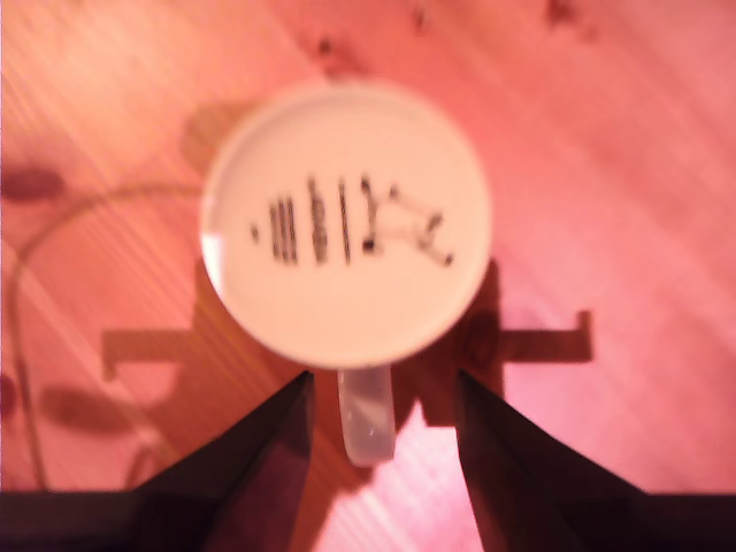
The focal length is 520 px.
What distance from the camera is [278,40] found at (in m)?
0.217

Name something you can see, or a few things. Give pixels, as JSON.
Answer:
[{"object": "handle", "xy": [368, 414]}]

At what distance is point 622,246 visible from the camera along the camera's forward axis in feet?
0.680

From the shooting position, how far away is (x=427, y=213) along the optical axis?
0.421 feet

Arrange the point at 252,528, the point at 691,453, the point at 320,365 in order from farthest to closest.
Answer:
1. the point at 691,453
2. the point at 320,365
3. the point at 252,528

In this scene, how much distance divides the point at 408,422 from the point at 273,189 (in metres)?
0.114

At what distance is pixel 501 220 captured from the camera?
0.687ft

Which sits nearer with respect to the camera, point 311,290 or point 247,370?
point 311,290

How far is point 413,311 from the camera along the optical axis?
12.7 centimetres

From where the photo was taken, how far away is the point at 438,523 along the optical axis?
0.200 metres

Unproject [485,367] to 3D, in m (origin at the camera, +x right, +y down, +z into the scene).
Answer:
(0.043, 0.036, 0.205)

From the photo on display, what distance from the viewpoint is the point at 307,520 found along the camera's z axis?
201 mm

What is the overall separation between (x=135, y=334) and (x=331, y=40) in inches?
5.64

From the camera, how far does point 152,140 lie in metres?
0.215

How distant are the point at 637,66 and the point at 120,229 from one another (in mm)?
220

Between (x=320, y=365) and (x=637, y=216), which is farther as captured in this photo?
(x=637, y=216)

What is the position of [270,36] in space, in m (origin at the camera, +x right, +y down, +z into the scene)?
(-0.043, -0.099, 0.218)

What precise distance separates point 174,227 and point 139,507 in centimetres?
17.1
